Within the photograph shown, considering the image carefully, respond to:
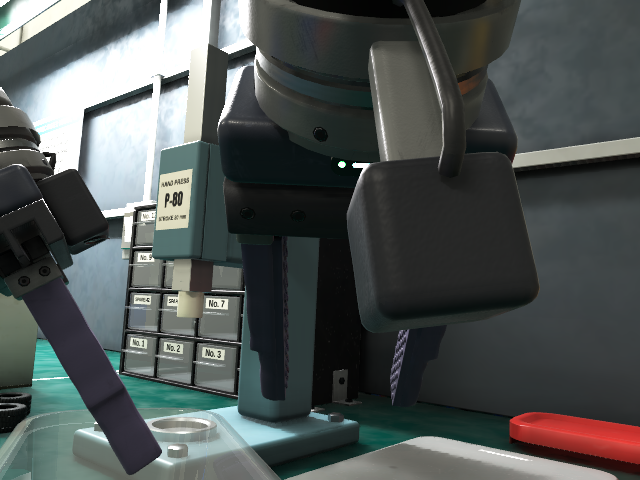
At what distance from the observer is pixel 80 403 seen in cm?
68.2

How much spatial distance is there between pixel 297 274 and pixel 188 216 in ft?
0.46

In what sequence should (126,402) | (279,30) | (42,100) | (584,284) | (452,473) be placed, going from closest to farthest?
(279,30), (126,402), (452,473), (584,284), (42,100)

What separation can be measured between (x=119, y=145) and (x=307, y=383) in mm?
1076

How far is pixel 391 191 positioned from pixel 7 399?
24.99 inches

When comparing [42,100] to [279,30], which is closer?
[279,30]

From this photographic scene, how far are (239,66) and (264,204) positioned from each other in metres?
1.06

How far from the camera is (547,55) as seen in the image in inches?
28.98

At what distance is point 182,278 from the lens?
46.9cm

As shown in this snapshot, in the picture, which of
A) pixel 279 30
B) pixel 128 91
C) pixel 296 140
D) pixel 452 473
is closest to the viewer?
pixel 279 30

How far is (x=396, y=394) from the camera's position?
0.797 feet

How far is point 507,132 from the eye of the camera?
14.4 cm

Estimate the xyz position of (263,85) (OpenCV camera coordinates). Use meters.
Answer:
(-0.014, -0.040, 0.139)

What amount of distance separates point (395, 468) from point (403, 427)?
235 millimetres

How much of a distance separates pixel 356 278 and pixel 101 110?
5.164 ft

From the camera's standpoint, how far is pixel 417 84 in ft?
0.34

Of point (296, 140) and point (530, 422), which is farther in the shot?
point (530, 422)

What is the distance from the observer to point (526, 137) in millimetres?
740

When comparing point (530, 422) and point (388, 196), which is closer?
point (388, 196)

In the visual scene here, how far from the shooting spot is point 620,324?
642 mm

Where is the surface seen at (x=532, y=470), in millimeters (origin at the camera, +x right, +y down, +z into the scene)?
(164, 178, 418)

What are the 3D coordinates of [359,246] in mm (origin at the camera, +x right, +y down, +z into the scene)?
(6, 1, 87)

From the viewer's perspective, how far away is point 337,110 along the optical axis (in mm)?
127
